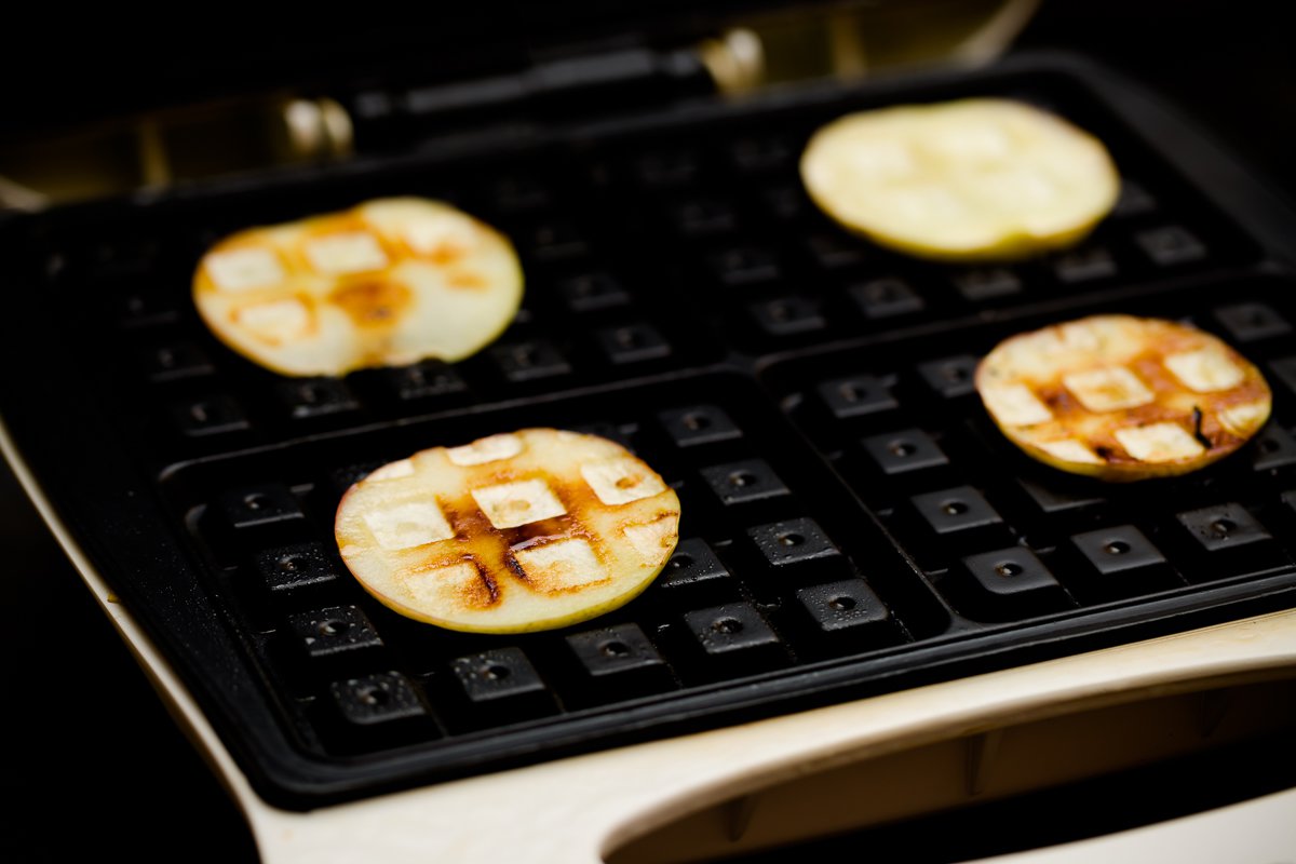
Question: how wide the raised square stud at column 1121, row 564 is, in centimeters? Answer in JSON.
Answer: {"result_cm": 1.4}

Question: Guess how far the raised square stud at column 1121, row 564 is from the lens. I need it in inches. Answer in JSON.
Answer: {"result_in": 18.4}

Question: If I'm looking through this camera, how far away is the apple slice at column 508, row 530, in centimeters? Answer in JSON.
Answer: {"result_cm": 46.8}

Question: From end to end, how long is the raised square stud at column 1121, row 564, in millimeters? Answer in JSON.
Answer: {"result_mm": 21}

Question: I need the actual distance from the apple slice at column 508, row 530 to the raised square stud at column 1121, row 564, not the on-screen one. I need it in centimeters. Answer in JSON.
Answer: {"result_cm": 11.8}

